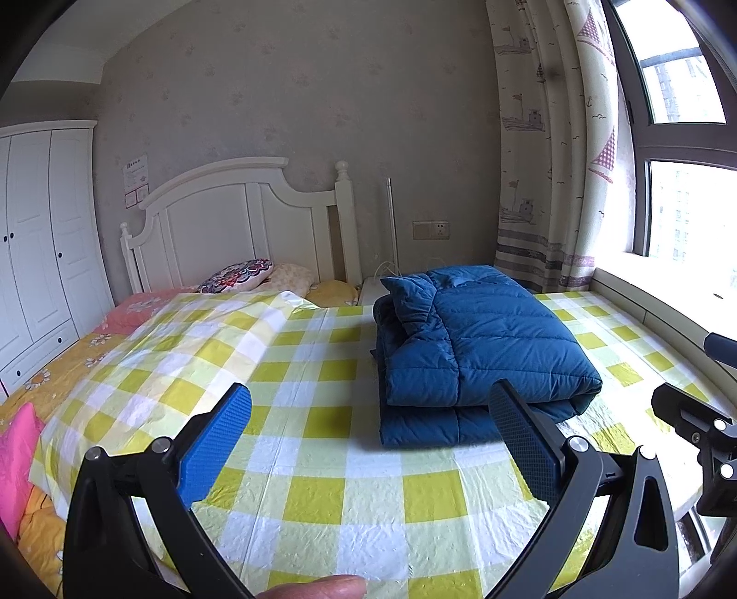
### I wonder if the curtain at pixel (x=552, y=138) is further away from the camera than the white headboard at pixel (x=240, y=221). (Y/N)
N

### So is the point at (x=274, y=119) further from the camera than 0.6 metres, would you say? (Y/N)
Y

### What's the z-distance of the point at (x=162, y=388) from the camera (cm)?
About 32.8 centimetres from the camera.

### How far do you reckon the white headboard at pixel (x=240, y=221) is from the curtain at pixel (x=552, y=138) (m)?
They're about 1.373 metres apart.

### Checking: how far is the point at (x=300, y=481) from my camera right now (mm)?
249 millimetres or so.

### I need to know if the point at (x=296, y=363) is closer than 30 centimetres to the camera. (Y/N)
N

